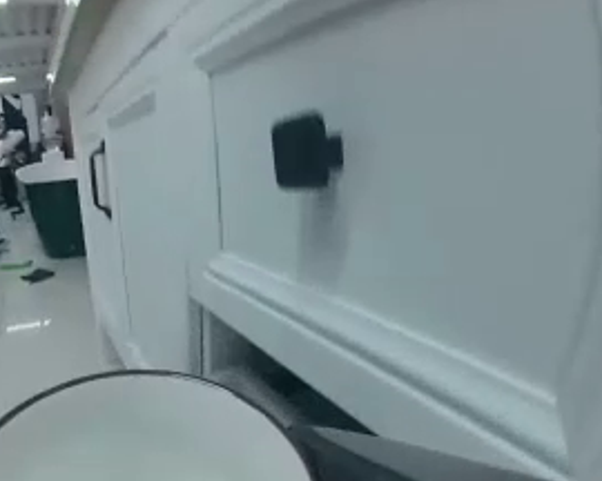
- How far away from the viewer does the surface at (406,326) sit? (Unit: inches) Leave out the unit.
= 5.4
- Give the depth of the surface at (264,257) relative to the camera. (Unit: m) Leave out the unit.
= 0.200
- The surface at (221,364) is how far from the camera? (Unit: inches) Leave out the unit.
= 11.3
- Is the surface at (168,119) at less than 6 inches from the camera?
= No.
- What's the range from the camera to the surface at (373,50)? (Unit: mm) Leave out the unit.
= 128
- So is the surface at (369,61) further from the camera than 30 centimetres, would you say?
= No.
